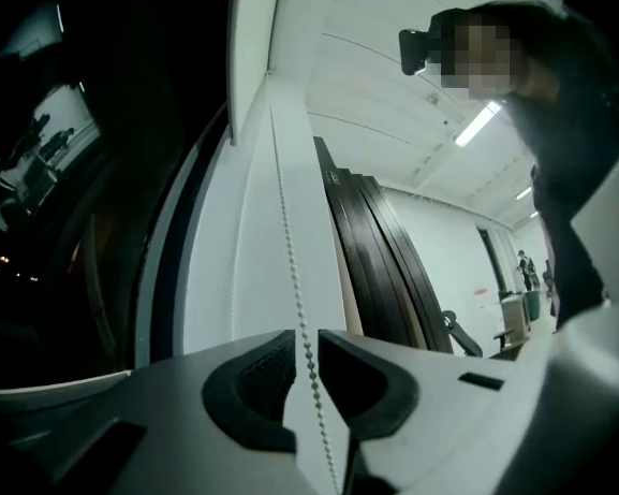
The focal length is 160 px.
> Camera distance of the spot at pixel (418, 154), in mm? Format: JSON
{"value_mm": 1880}
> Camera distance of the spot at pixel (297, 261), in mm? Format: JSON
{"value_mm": 270}
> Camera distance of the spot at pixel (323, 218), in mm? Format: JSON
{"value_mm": 321}
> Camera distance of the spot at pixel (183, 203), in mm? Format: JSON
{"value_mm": 226}
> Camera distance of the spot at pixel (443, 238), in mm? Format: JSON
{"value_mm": 2337}
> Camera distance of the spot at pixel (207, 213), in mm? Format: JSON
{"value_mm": 266}
